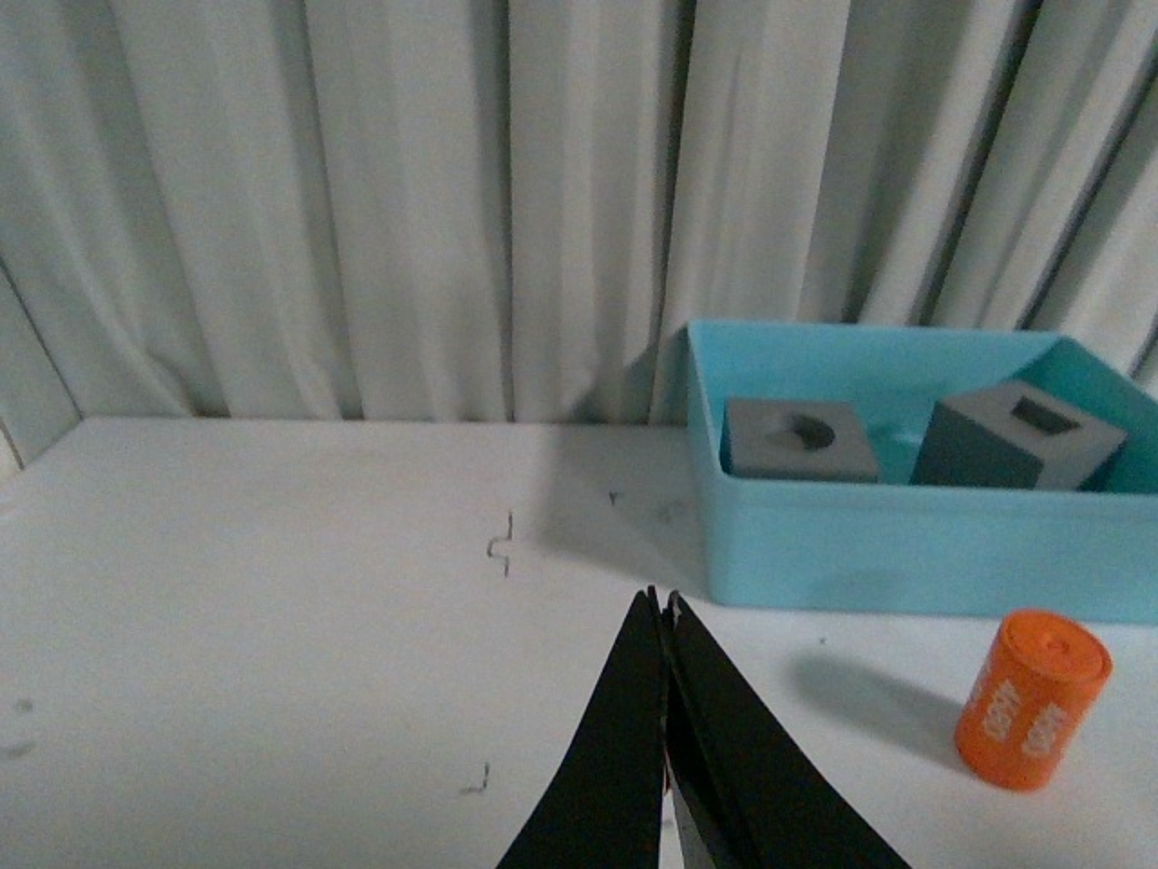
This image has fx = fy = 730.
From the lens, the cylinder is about 32.4 cm away.
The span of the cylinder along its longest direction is 9.2 cm.
